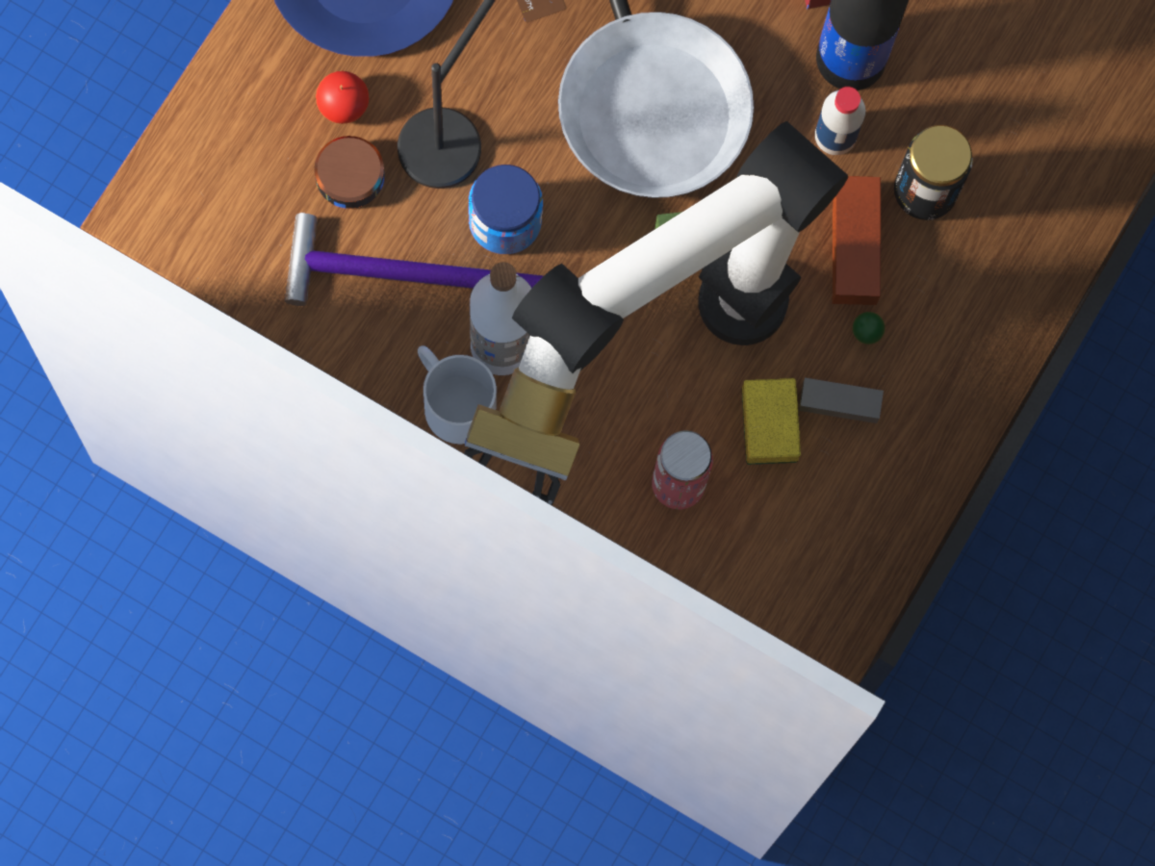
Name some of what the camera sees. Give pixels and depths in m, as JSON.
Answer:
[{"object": "ball", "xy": [868, 327], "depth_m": 3.810}, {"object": "bottle", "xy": [840, 121], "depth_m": 3.802}]

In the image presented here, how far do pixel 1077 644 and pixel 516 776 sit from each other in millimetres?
840

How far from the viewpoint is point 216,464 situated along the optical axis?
13.159 feet

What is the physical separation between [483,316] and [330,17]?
0.520 meters

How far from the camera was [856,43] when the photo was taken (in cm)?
376.7

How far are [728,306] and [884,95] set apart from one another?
0.362 m

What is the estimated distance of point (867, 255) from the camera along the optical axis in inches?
150.82

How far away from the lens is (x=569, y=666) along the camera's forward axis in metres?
3.912

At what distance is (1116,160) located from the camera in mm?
3911

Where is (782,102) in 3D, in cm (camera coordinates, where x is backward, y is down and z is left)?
(-391.6, -41.2, -25.6)

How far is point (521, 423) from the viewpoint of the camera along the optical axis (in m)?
3.426

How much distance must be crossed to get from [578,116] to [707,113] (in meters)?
0.160

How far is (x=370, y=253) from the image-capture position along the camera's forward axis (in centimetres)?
385.4

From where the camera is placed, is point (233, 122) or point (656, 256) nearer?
point (656, 256)

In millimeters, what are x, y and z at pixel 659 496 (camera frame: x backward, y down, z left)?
(-3767, 77, -99)

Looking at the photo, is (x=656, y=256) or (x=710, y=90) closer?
(x=656, y=256)

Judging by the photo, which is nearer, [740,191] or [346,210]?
[740,191]

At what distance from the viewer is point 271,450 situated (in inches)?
145.73
